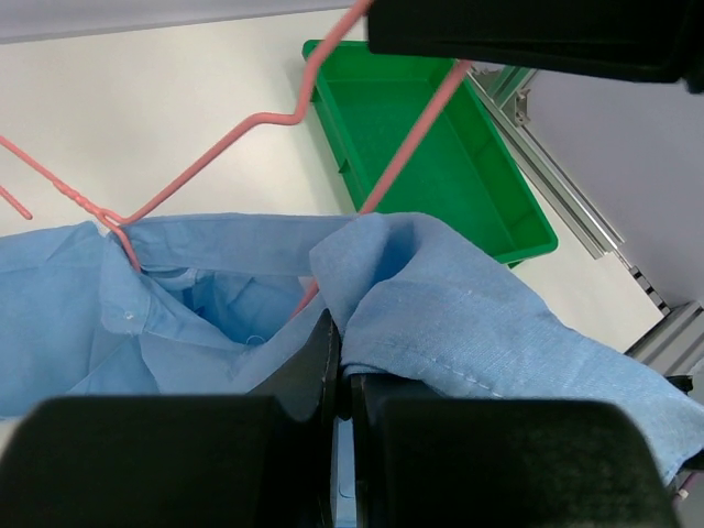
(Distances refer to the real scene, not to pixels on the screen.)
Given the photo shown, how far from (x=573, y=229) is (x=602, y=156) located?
0.377 feet

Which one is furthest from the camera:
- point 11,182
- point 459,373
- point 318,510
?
point 11,182

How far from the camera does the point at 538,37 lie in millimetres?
107

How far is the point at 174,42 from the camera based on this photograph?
58.1cm

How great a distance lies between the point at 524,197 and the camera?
581 millimetres

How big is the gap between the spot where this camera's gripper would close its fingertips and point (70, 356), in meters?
0.347

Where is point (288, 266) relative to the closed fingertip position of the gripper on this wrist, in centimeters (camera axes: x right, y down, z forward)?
(-3.1, -2.0, 6.9)

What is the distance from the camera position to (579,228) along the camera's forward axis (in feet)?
2.147

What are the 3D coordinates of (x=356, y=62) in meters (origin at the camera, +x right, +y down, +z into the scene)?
(0.005, -0.301, 0.624)

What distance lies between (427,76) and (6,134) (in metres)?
0.575

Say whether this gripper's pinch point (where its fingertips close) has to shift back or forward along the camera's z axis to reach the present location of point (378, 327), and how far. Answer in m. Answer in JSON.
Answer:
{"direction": "back", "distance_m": 0.048}

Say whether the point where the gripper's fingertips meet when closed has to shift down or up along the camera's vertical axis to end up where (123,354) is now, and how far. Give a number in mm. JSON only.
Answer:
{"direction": "down", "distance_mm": 60}

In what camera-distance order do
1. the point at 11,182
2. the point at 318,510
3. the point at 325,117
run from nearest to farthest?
1. the point at 318,510
2. the point at 11,182
3. the point at 325,117

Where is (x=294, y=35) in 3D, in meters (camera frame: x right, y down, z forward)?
(-0.092, -0.361, 0.662)

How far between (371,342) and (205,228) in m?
0.193

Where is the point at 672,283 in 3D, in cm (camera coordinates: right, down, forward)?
(52.3, 2.5, 69.6)

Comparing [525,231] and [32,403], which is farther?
[525,231]

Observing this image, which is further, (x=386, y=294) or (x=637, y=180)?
(x=637, y=180)

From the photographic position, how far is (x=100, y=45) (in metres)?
0.541

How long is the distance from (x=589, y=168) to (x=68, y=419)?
0.761m

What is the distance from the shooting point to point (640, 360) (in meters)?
0.592

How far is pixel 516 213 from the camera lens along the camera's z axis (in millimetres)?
597

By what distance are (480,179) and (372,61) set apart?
0.783ft

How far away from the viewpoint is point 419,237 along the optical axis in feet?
0.455

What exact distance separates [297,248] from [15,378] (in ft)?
1.035

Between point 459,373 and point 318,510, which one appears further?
point 459,373

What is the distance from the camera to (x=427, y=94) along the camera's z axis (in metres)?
0.692
